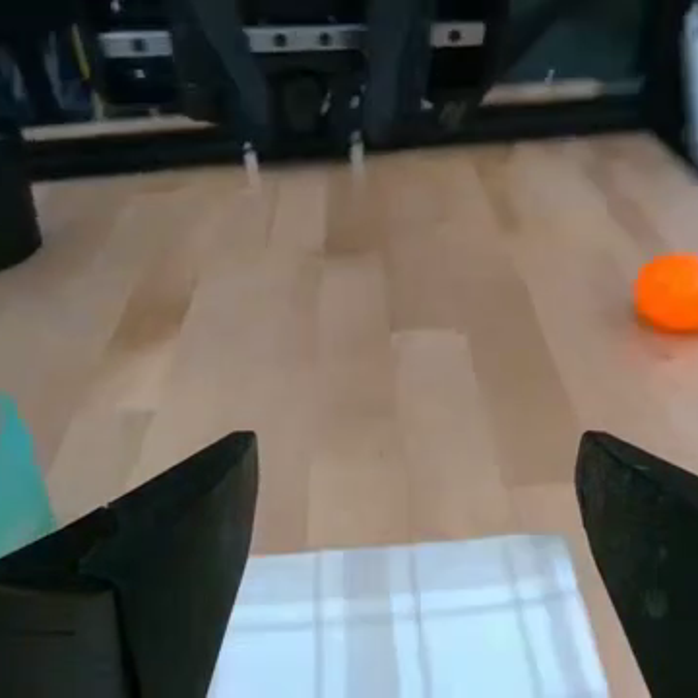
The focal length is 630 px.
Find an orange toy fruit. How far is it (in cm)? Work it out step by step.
Pixel: (679, 284)
Endpoints: (681, 254), (681, 330)
Size in the image = 330 - 254 = 76 px
Actual size: about 4.6 cm
Depth = focal length * actual size / size in the image = 630 * 4.6 / 76 = 38.1 cm
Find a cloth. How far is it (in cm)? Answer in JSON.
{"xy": [429, 619], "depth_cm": 24.4}
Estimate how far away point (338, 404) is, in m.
0.357
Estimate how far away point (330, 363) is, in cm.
38.6
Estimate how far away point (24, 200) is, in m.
0.506
